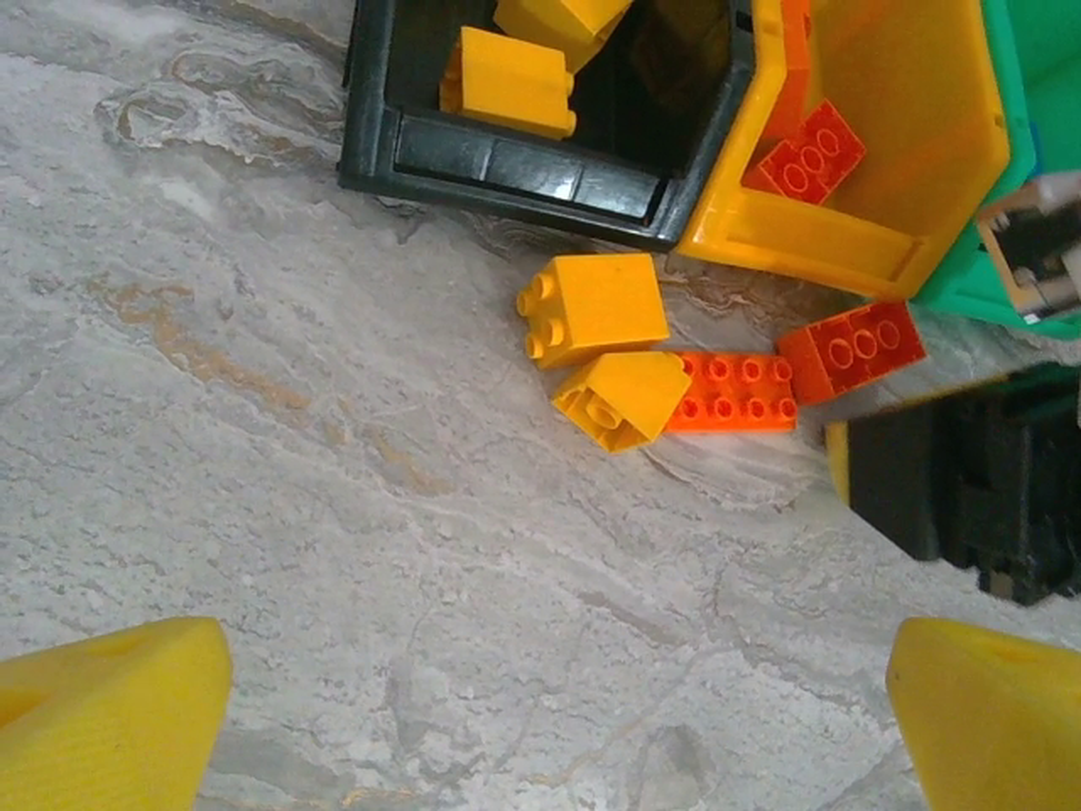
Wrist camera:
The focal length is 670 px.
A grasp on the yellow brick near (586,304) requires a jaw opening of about 3.3 centimeters.
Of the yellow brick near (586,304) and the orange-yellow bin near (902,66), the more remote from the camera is the orange-yellow bin.
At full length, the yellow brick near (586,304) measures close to 4.7 centimeters.
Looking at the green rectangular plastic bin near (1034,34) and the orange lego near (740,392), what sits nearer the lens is the orange lego.
